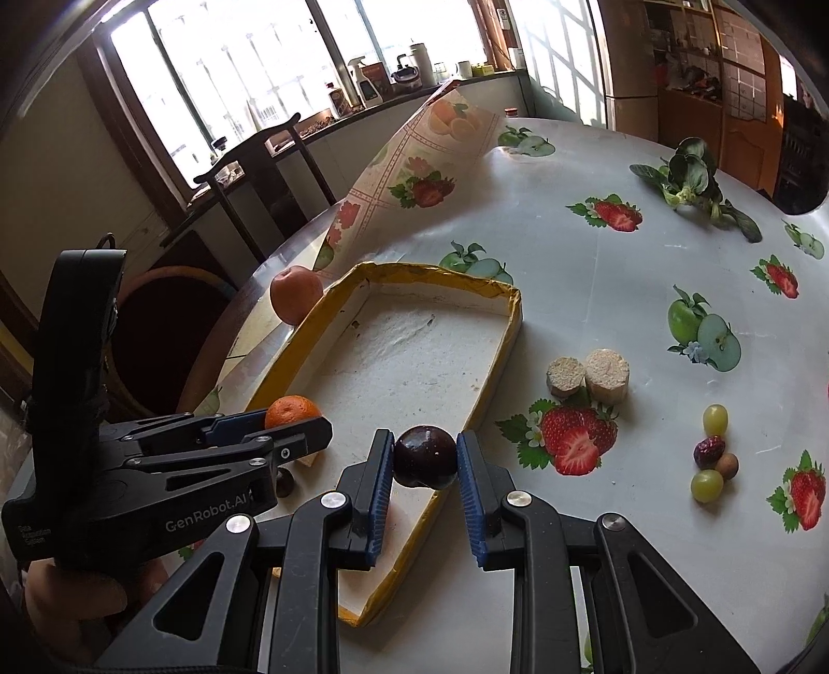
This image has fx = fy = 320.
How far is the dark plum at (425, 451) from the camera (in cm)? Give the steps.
Actual size ≈ 2.4 cm
Edges: (425, 425), (425, 487)
Size in pixels = 487 - 425 = 62 px
Depth = focal length * actual size / size in pixels = 320 * 2.4 / 62 = 12.4 cm
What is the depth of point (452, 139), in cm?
41.2
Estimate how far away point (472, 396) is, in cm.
25.8
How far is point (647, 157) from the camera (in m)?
0.31
